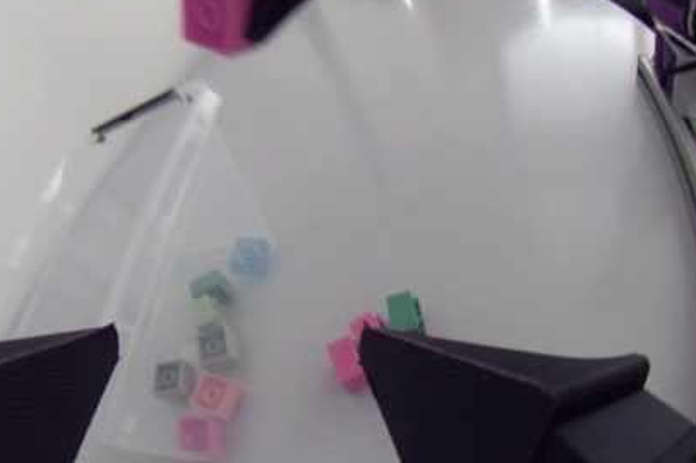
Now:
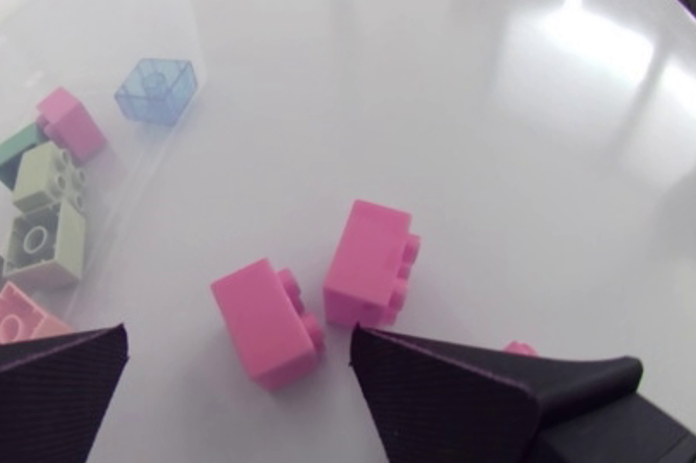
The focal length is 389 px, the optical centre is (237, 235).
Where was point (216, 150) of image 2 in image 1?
[293, 284]
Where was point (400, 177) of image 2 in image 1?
[384, 278]
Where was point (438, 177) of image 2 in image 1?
[403, 272]
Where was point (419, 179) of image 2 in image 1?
[393, 276]
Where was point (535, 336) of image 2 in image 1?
[460, 337]
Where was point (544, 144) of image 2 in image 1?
[464, 231]
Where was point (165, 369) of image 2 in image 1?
[292, 391]
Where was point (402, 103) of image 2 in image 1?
[382, 234]
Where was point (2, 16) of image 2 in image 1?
[93, 187]
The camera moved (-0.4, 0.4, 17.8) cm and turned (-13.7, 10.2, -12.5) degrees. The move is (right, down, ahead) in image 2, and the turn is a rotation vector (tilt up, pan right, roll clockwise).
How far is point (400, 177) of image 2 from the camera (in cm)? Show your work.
Same point in image 1: (384, 278)
Lens distortion: too large to triangulate
Depth ≈ 15.2 cm
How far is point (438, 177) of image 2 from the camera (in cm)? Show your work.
Same point in image 1: (403, 272)
Lens distortion: too large to triangulate
Depth ≈ 14.8 cm
